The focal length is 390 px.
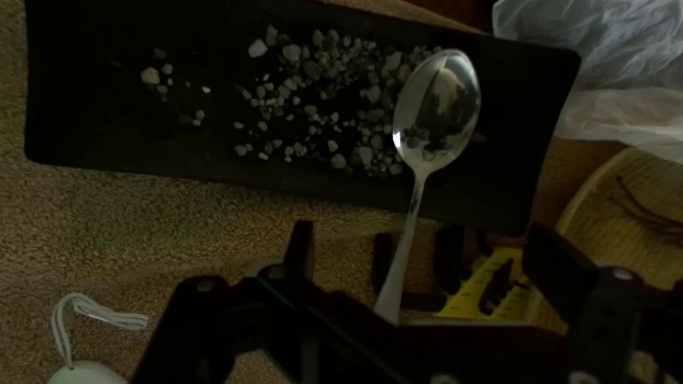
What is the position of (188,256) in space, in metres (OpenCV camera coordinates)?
(-0.093, 0.038, 0.234)

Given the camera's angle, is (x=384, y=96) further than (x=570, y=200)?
No

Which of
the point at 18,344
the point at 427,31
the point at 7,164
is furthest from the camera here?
the point at 18,344

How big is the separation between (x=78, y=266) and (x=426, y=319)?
0.220m

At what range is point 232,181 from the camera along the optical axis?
219 millimetres

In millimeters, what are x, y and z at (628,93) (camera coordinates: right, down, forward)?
(156, -55, 215)

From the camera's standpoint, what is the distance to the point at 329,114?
21.7cm

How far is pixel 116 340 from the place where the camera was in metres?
0.253

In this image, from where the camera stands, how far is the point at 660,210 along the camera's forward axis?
22.4cm

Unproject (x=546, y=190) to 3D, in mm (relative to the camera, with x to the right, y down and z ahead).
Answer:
(124, -2, 240)

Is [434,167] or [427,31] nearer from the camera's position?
[427,31]

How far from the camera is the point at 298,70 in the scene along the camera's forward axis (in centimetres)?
20.9

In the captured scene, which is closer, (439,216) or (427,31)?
(427,31)

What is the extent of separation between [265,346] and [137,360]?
19.6 centimetres

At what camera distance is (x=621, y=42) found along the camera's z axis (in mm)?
198

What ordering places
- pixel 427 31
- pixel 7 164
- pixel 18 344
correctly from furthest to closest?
pixel 18 344 > pixel 7 164 > pixel 427 31

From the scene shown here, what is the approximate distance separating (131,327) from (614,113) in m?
0.307

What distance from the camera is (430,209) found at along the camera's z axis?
22.7 cm

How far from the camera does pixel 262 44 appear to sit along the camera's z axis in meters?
0.203

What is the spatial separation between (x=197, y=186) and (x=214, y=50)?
0.253 feet

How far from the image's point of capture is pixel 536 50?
19.5 cm

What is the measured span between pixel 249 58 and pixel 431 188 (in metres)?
0.123
